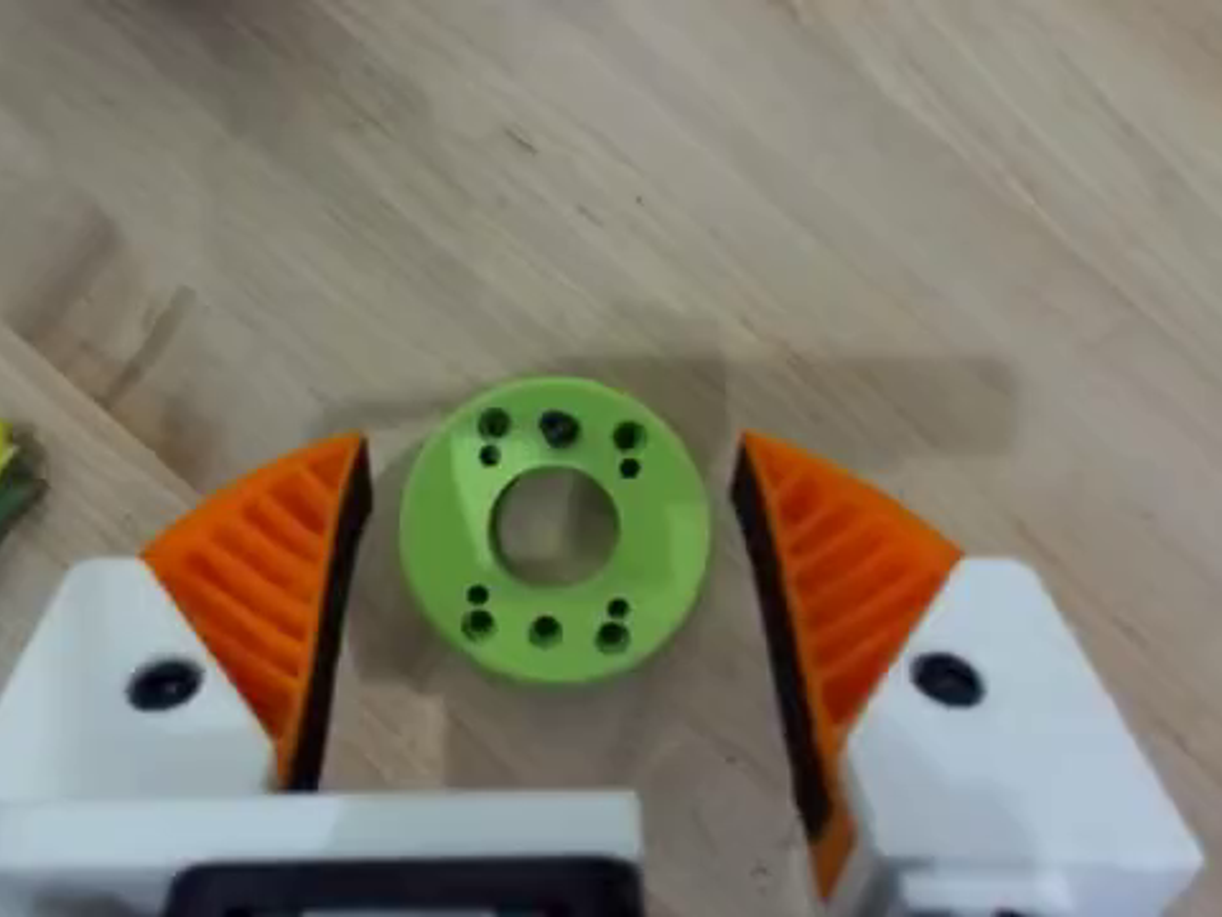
[request] In the real world, how wide is the green disc? A rough figure will do. Reply in plain English.
[reply] I'd say 87 mm.
[request] Please report the distance between the lens and the green disc. A rough figure will do. Reply in plain English.
[reply] Around 262 mm.
